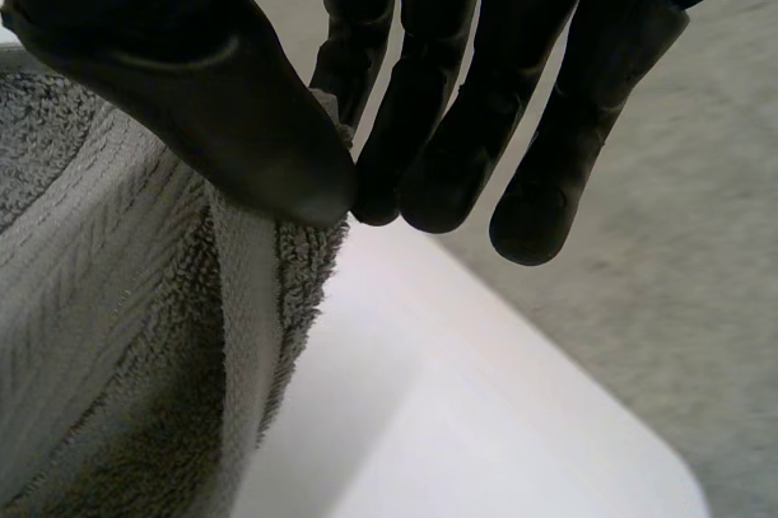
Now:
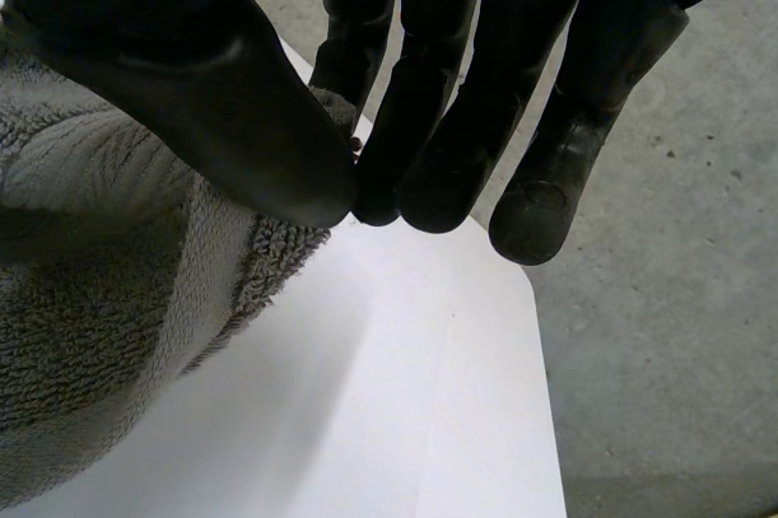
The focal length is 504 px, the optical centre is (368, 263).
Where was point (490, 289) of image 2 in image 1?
[656, 510]
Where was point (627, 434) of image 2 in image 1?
out of view
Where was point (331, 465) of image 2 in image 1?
out of view
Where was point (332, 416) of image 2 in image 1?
out of view
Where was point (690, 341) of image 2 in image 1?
out of view
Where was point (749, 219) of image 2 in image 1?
out of view
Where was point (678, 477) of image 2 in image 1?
out of view
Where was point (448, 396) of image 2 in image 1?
out of view
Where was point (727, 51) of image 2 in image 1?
out of view
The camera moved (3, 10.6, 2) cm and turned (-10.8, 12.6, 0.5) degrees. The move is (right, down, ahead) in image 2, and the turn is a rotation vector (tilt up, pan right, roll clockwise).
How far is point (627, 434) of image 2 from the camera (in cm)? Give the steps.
Match in image 1: out of view, so can't triangulate
Estimated depth ≈ 76.1 cm
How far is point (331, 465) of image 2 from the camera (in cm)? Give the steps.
Match in image 1: out of view, so can't triangulate
Estimated depth ≈ 24.8 cm
